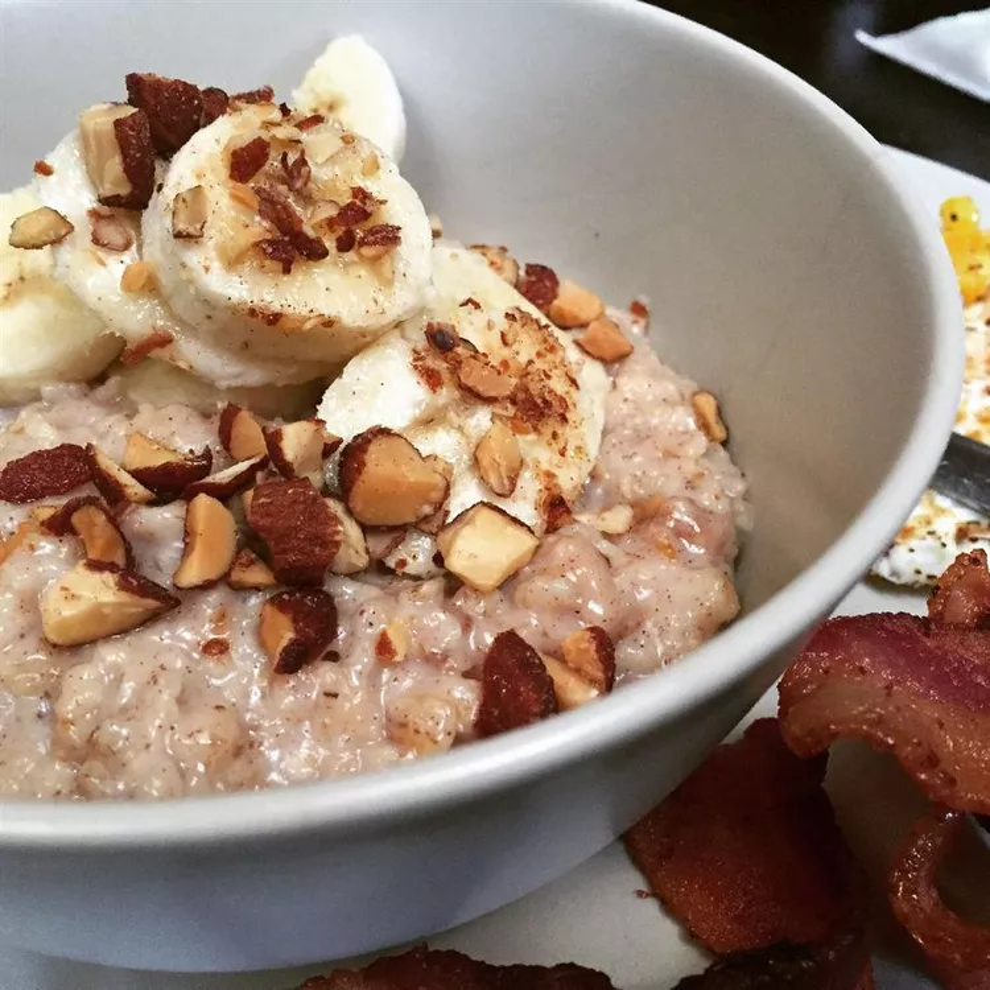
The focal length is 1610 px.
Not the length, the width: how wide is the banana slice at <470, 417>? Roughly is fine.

30 mm

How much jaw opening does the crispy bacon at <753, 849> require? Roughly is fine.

26 mm

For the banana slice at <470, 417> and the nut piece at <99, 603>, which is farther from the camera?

the banana slice

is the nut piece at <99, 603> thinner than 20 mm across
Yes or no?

yes

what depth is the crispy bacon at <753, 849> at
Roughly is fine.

183 mm

